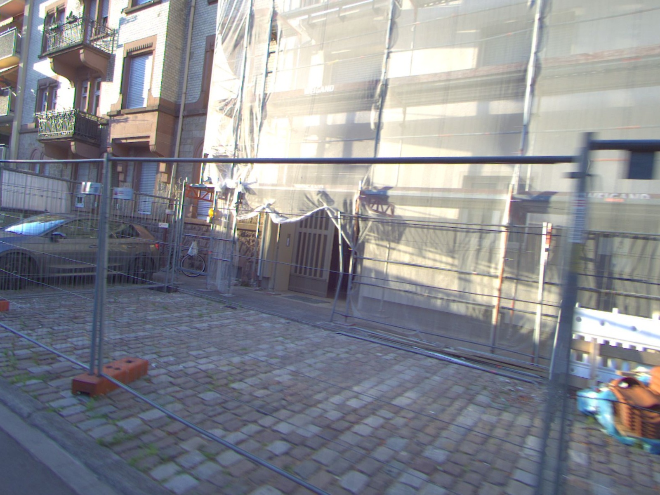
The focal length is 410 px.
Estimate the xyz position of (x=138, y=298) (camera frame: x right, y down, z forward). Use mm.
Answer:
(-3609, 937, 7730)

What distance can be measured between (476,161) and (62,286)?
876cm

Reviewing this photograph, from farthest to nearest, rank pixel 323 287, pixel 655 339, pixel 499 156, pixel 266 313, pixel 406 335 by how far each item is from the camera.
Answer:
pixel 323 287, pixel 266 313, pixel 406 335, pixel 655 339, pixel 499 156

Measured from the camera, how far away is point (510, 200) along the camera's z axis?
6.01 m

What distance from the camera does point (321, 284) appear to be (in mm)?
10861

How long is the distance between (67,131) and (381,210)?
1327 centimetres

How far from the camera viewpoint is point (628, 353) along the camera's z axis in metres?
4.85

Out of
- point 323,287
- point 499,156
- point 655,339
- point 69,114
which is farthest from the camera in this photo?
point 69,114

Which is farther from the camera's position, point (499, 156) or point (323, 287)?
point (323, 287)

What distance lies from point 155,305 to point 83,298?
4.22 ft

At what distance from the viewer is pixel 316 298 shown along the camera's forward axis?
10.5 meters

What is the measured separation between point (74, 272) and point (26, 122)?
1628cm

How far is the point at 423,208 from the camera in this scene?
8.51 m

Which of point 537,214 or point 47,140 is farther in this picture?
point 47,140

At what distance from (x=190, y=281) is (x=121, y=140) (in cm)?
667

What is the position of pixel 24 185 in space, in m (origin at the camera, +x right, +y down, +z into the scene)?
(-9.04, -1.77, 12.27)

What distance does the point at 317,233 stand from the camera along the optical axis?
11.0m

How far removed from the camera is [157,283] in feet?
29.0

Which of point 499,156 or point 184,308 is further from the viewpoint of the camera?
point 184,308

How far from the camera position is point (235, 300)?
8.57m

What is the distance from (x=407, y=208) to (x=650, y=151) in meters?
7.42

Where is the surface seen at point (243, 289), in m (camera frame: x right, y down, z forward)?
(-2.22, 1.04, 10.45)

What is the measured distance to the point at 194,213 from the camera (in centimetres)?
1296
